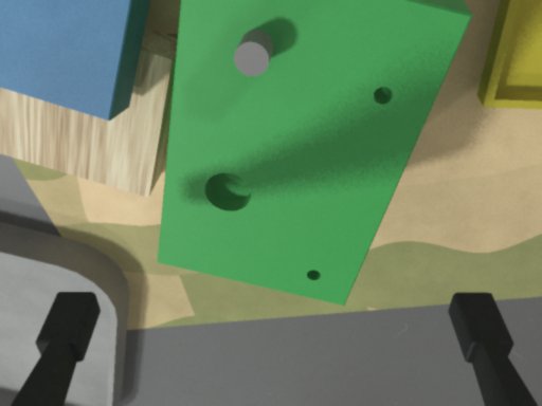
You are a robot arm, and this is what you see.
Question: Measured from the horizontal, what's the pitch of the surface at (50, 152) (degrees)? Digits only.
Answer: 0

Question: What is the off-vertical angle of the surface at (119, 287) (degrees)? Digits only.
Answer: 0

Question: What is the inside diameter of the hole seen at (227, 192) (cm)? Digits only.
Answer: 1.4

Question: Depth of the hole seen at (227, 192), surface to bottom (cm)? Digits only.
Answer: 0.6

